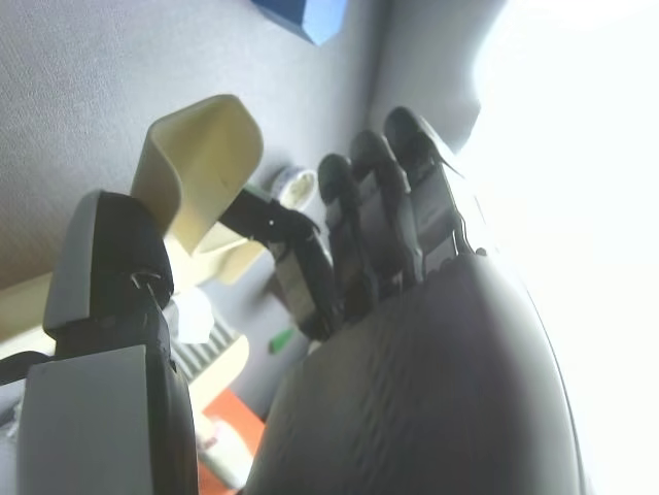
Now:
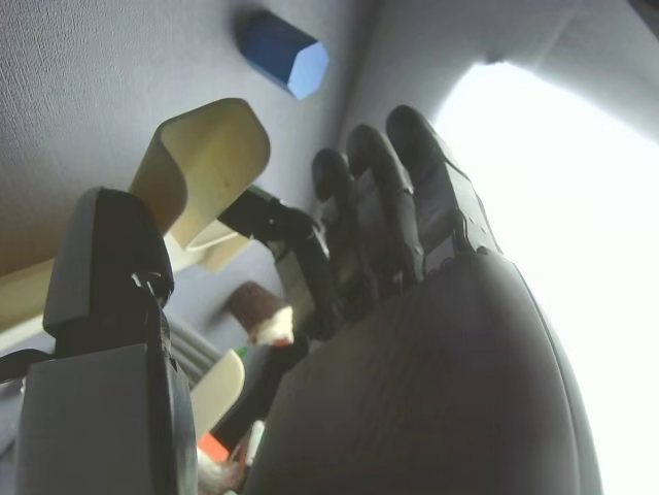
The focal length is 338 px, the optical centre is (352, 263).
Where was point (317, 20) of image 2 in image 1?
out of view
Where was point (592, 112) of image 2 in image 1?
out of view
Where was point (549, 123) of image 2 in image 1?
[617, 46]
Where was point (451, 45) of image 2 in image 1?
out of view
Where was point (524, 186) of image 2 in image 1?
[586, 129]
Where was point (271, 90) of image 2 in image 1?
[288, 40]
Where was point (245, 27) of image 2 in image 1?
out of view
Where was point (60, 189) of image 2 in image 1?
[74, 162]
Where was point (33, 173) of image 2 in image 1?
[44, 145]
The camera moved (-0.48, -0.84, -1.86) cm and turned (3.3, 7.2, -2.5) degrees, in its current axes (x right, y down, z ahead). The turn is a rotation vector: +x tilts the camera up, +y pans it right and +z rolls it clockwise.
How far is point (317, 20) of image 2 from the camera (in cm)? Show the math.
In image 1: out of view, so can't triangulate
Depth ≈ 21.4 cm
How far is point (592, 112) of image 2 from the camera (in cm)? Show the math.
In image 1: out of view, so can't triangulate
Depth ≈ 19.5 cm
